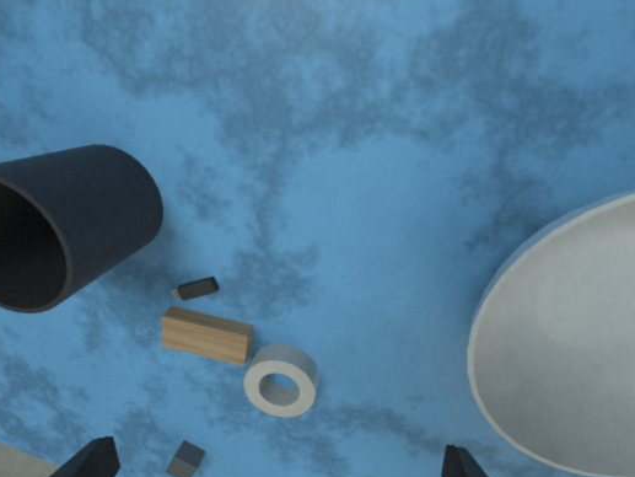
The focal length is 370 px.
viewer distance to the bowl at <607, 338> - 24 cm.
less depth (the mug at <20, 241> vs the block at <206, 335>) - The mug.
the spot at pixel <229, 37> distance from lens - 21 cm.
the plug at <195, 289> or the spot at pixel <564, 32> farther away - The plug at <195, 289>.
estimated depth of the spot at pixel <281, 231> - 25 cm.
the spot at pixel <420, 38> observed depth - 20 cm.
